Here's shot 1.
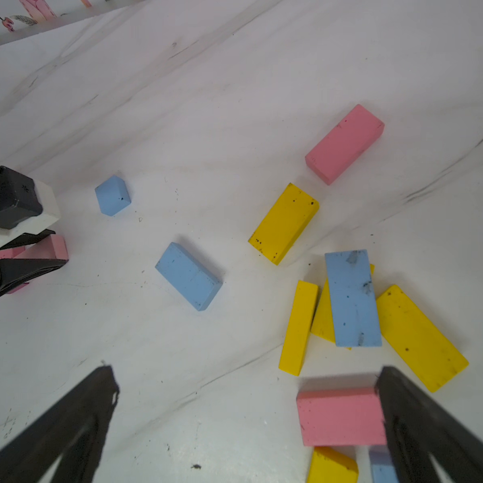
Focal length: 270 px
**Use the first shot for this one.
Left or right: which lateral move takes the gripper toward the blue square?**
Left.

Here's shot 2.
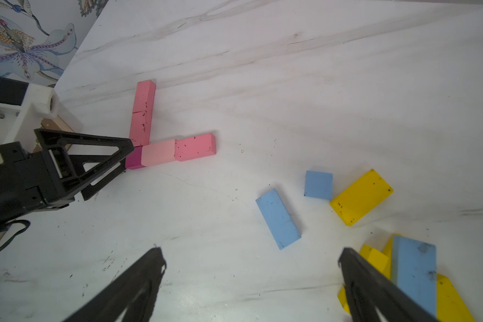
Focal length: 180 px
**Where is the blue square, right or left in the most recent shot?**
Right.

